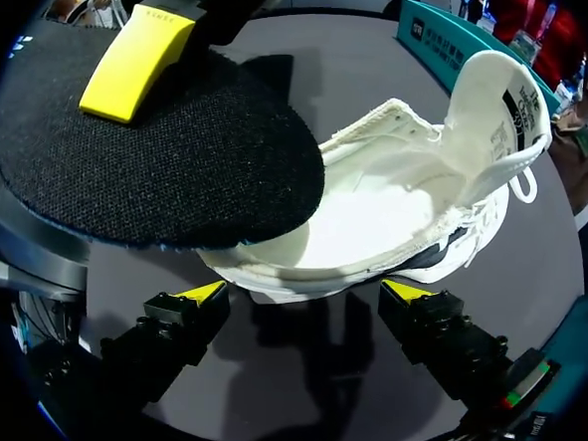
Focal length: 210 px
(1) Point 373,305 and point 230,113: which of them is farther from the lens?
Solution: point 373,305
(2) i need the depth for the insole located at 151,149
[cm]
Solution: 4.5cm
(3) If I'm looking through this camera, how far away is point 393,40, in cm?
Solution: 36.3cm
(4) From the camera, how far is point 433,325, in cm?
Solution: 5.9cm
(5) If I'm looking through this camera, how far away is point 173,104, in cm?
Solution: 5.1cm
(6) Find the distance between point 277,166 and the camera. [cm]
Solution: 7.0cm
